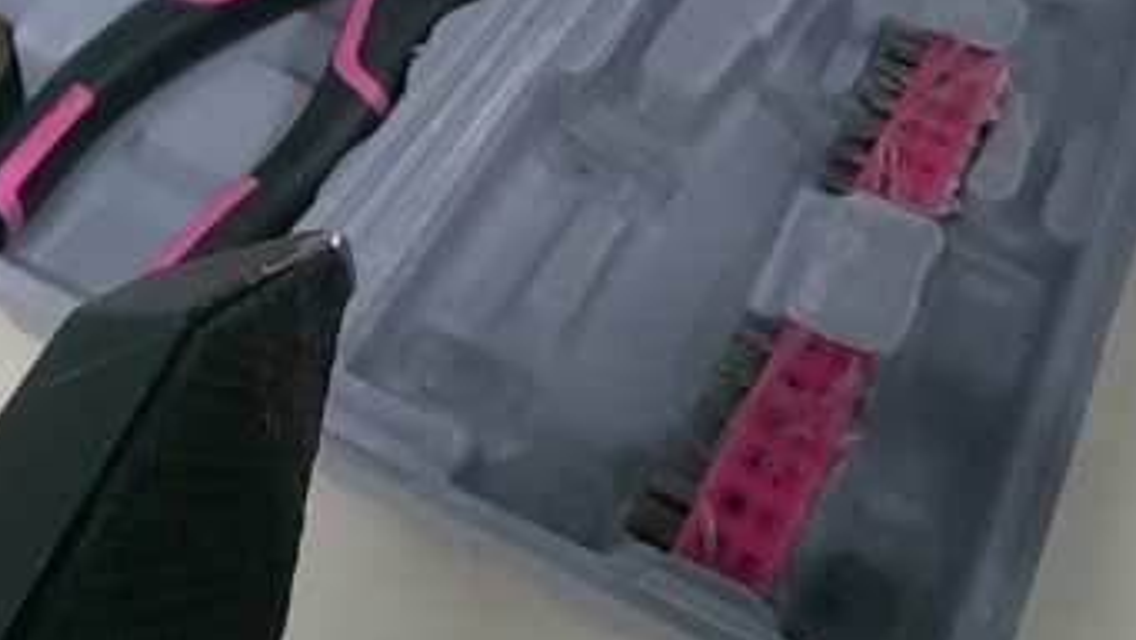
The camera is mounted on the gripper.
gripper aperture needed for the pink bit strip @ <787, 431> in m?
0.017 meters
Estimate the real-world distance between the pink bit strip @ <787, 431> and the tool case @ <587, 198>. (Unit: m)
0.059 meters
